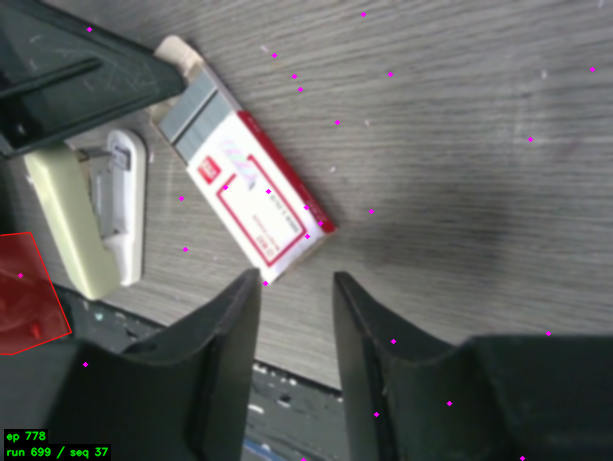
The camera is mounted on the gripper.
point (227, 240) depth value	0.202 m
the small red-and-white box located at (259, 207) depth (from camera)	0.164 m
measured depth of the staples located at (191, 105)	0.174 m
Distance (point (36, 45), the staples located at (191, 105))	0.065 m
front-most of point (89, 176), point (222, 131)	point (222, 131)
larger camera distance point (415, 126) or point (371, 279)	point (371, 279)
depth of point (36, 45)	0.155 m
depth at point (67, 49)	0.159 m
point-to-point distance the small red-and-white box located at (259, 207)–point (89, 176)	0.108 m
